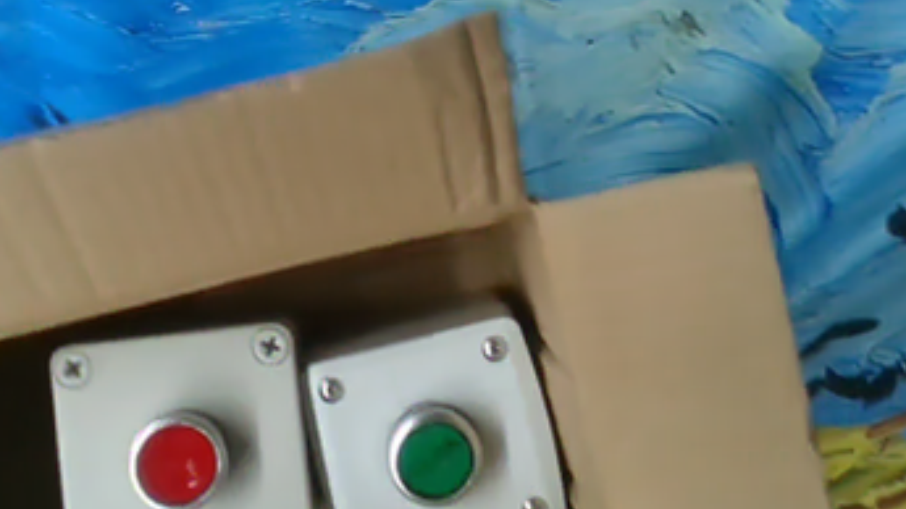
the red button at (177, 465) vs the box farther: red button
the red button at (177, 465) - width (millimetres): 25
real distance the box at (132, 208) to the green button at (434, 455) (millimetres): 126
